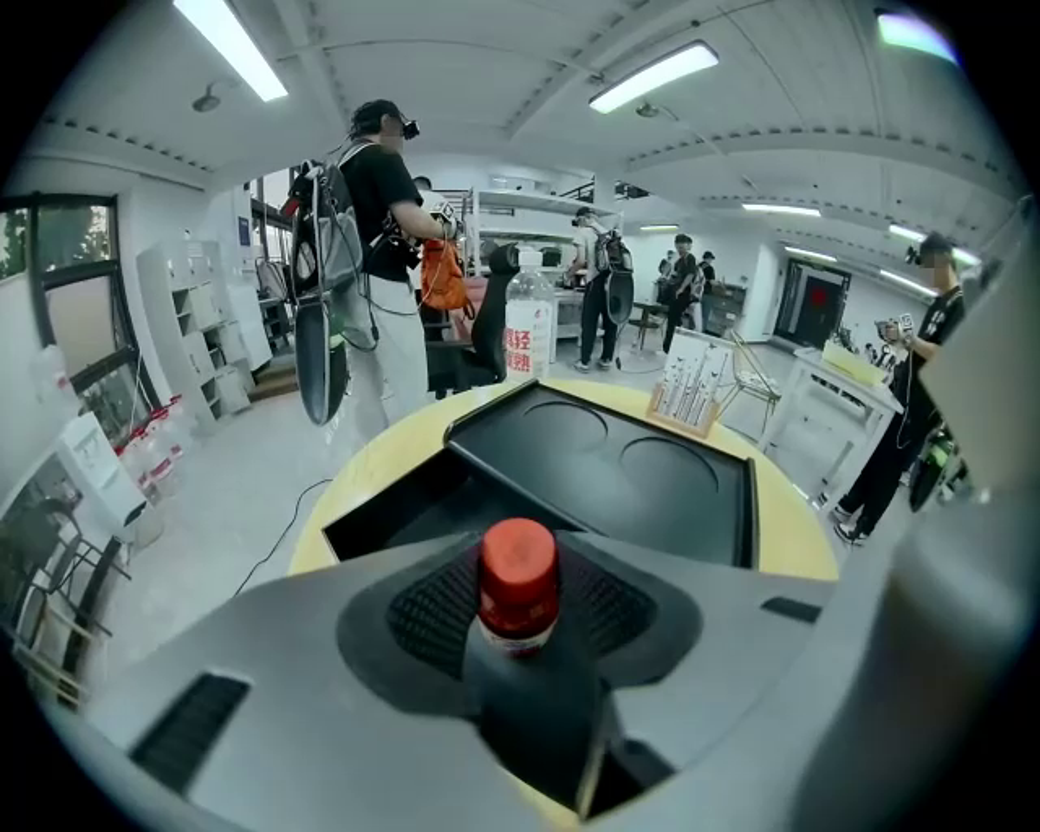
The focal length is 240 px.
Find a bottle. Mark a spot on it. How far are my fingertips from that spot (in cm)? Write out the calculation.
Where the fingertips would meet: pixel (537, 527), depth ≈ 11.0 cm
Bottle: pixel (528, 296), depth ≈ 29.1 cm
Ahead = object depth - fingertip depth = 29.1 - 11.0 = 18.1 cm
Right of the fingertips ≈ 0.3 cm
Down from the fingertips ≈ -20.4 cm
Straight-line distance = sqrt(ahead^2 + right^2 + down^2) = sqrt(18.1^2 + 0.3^2 + (-20.4)^2) = 27.3 cm
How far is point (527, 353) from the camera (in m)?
0.324
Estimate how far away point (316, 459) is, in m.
1.273
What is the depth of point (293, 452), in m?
1.297
